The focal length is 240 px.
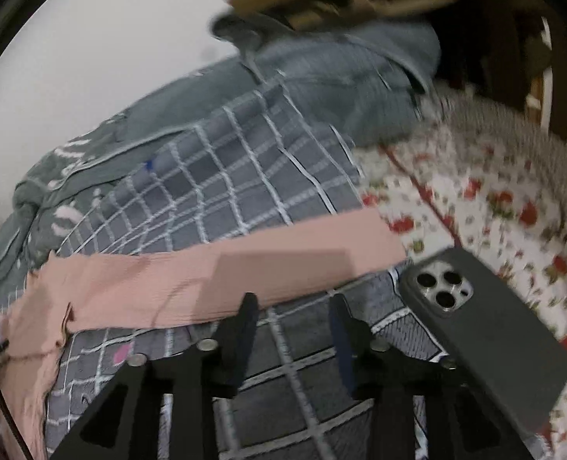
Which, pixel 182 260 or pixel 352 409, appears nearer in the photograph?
pixel 352 409

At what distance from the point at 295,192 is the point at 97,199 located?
0.362 m

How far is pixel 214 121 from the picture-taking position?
271 mm

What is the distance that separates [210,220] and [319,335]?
174mm

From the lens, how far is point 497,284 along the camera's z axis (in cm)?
11.2

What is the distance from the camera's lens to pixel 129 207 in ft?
0.996

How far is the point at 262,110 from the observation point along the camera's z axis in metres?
0.278

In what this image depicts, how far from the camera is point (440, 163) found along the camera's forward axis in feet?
0.814

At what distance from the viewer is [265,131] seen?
0.945 feet

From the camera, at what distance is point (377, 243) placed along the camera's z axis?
0.175 meters

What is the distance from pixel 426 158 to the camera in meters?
0.265

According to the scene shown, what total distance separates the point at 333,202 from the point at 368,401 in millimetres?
175

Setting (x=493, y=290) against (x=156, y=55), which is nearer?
(x=493, y=290)

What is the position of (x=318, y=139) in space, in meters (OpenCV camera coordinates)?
(0.040, -0.106, 0.264)

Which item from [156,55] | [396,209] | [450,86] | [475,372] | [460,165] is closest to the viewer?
[475,372]

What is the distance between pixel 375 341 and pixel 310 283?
3.48 inches

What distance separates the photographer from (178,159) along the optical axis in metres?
0.282

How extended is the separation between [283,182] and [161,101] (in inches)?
11.98

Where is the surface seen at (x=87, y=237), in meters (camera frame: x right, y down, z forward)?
(-0.340, 0.008, 0.313)

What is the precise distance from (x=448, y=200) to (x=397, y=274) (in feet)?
0.382

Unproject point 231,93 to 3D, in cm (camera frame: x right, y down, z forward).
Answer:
(-8.0, -20.7, 31.8)

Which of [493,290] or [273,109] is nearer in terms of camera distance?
[493,290]

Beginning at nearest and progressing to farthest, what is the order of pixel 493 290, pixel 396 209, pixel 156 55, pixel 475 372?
pixel 475 372 < pixel 493 290 < pixel 396 209 < pixel 156 55
